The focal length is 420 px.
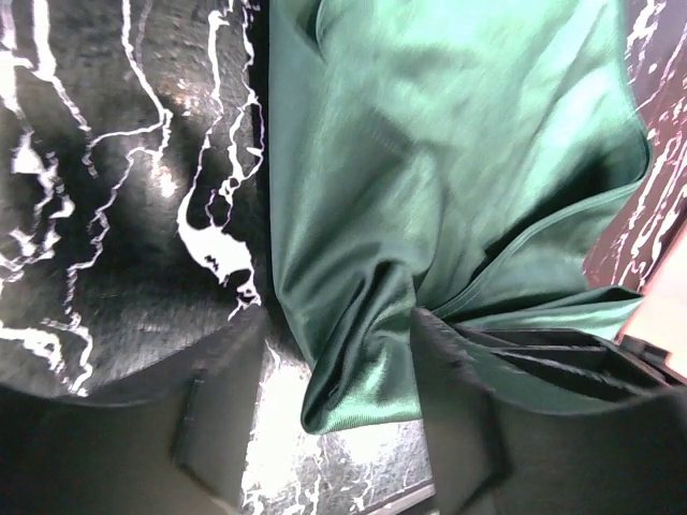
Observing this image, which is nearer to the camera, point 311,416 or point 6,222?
point 6,222

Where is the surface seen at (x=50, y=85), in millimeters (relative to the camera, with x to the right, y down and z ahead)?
(-69, -42, 97)

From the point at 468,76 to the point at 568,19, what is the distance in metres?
0.064

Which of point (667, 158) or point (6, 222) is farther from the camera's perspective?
point (667, 158)

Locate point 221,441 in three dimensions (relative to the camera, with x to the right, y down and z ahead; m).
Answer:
(-0.028, 0.040, 0.093)

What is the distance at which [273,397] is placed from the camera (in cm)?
17.9

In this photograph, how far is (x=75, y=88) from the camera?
0.329 feet

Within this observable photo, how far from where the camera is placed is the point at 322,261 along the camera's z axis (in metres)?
0.154

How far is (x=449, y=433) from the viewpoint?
99 mm

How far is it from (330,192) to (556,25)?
13.0 centimetres

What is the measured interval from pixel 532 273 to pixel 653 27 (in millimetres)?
148

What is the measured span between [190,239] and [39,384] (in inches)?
2.41

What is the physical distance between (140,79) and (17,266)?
58 mm

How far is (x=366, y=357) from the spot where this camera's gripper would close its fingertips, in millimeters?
22

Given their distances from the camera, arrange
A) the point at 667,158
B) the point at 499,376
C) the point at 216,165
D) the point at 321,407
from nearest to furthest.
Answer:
1. the point at 499,376
2. the point at 216,165
3. the point at 321,407
4. the point at 667,158

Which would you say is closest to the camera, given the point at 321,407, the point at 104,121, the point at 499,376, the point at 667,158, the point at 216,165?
the point at 499,376

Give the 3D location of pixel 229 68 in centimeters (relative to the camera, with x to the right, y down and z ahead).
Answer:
(-3.3, -5.5, 11.7)

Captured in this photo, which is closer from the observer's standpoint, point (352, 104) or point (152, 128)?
point (152, 128)

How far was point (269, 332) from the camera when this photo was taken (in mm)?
163

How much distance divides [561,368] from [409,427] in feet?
0.416

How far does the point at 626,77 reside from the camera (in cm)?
22.8

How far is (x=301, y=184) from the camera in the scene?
0.138 metres

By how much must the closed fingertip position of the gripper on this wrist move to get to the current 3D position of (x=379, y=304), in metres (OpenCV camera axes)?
(0.015, -0.003, 0.013)

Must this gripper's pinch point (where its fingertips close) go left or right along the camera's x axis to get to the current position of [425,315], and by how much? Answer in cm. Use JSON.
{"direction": "right", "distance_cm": 2.8}

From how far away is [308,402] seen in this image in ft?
0.503

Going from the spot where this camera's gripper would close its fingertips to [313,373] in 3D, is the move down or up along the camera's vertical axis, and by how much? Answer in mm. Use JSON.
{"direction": "down", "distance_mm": 23}

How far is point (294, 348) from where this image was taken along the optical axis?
174 millimetres
